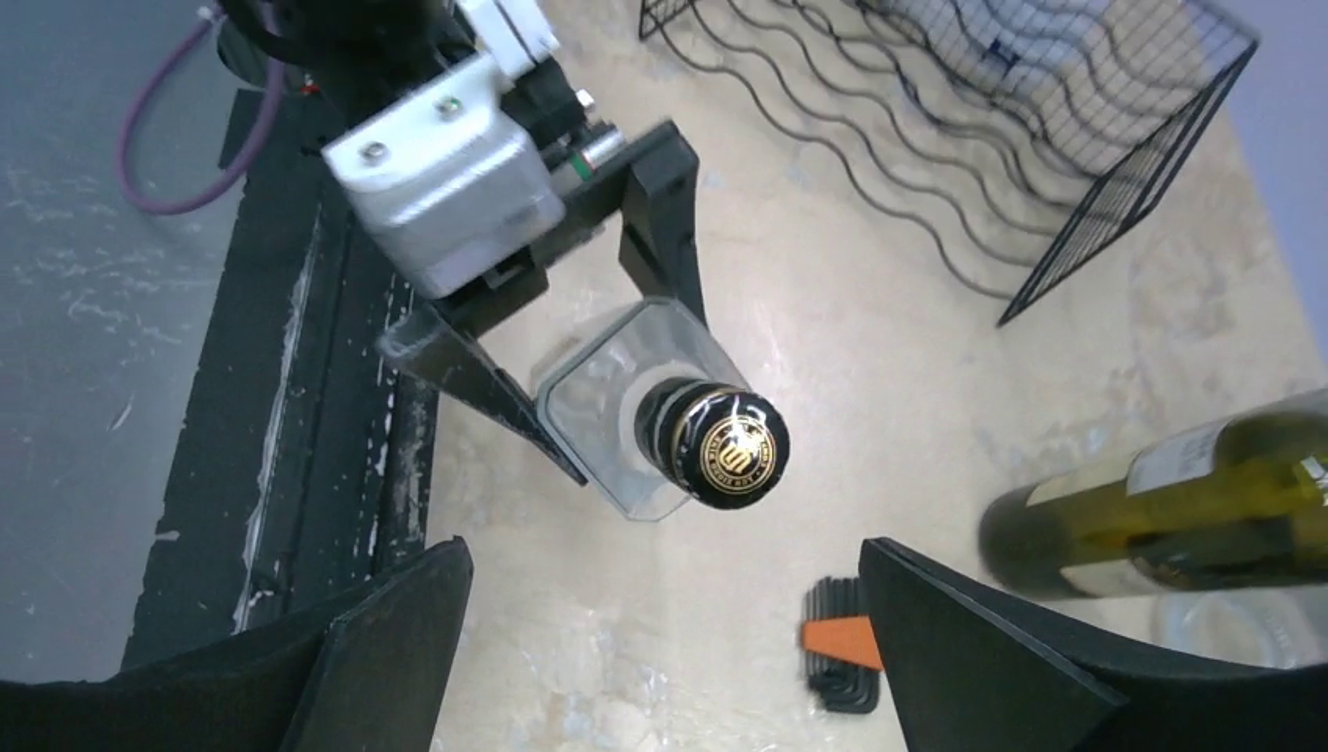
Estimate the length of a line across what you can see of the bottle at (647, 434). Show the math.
Real span ≈ 6.5 cm
Opposite edges: (592, 482), (730, 362)
Span in pixels = √((730 - 592)² + (482 - 362)²) = 183 px
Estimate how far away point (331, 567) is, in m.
0.373
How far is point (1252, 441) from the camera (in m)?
0.284
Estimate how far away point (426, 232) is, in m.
0.153
